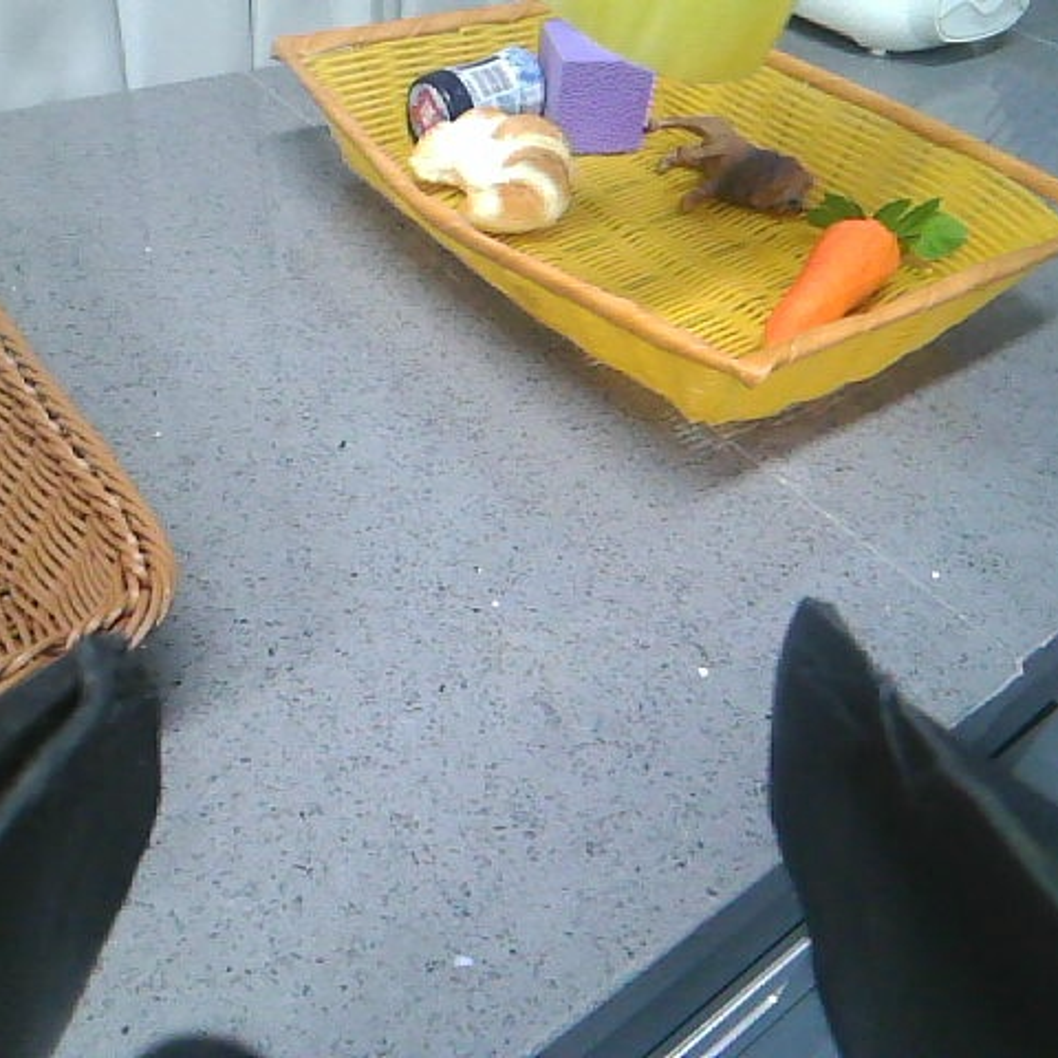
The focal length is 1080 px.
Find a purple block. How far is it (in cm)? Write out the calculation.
Location: (596, 89)
Edges: (547, 87), (653, 87)
Apparent size = 653 - 547 = 106 px
Real size ≈ 6.5 cm
Distance from the camera = focal length * real size / apparent size = 1080 * 6.5 / 106 = 66.2 cm
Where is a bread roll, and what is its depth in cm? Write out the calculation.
Location: (514, 166)
Edges: (411, 159), (572, 182)
Apparent size = sqrt((572 - 411)^2 + (182 - 159)^2) = 163 px
Real size ≈ 9.5 cm
Distance from the camera = focal length * real size / apparent size = 1080 * 9.5 / 163 = 62.9 cm
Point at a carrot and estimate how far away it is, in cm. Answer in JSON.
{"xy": [856, 254], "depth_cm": 53.4}
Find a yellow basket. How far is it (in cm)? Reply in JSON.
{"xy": [664, 292], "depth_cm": 57.2}
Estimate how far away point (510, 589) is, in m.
0.415
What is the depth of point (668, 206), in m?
0.649
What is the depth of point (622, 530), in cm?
44.4
